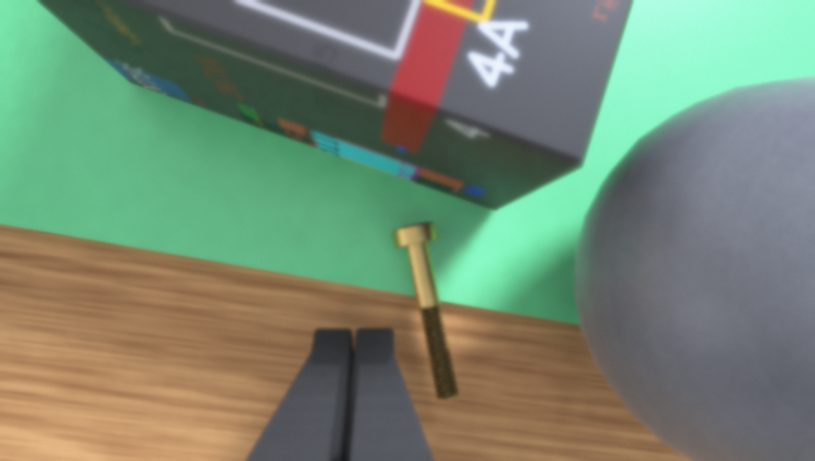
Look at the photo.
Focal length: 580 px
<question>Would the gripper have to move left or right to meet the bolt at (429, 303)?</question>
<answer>right</answer>
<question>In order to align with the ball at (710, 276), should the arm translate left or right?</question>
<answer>right</answer>
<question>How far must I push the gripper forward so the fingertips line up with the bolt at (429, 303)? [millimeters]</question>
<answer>approximately 5 mm</answer>
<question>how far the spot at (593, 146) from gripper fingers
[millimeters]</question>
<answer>approximately 69 mm</answer>
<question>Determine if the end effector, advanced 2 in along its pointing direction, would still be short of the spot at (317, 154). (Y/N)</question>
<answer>N</answer>
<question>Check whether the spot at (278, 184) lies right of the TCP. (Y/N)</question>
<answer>N</answer>
